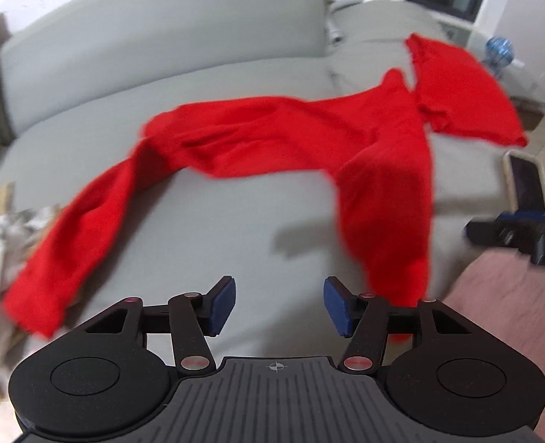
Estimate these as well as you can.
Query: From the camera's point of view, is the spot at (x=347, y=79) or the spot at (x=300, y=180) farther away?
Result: My answer is the spot at (x=347, y=79).
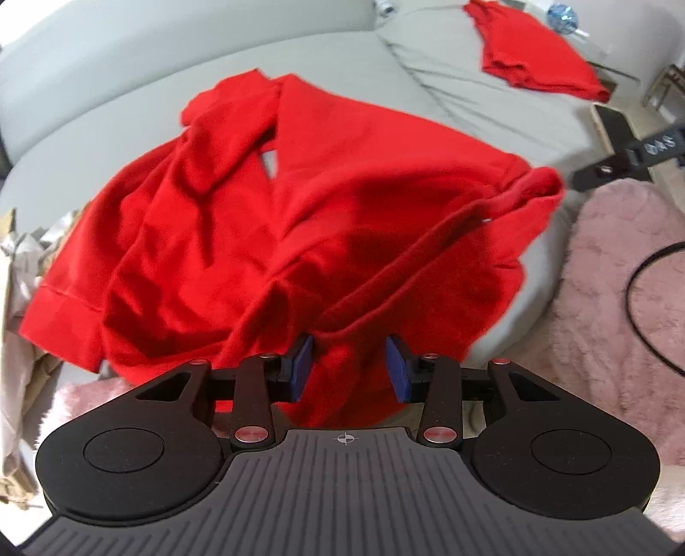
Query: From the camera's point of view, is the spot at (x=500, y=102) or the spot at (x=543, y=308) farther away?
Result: My answer is the spot at (x=500, y=102).
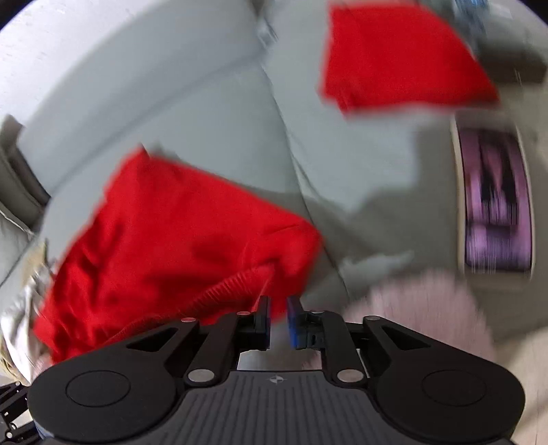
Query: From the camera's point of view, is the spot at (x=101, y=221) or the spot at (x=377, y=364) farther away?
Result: My answer is the spot at (x=101, y=221).
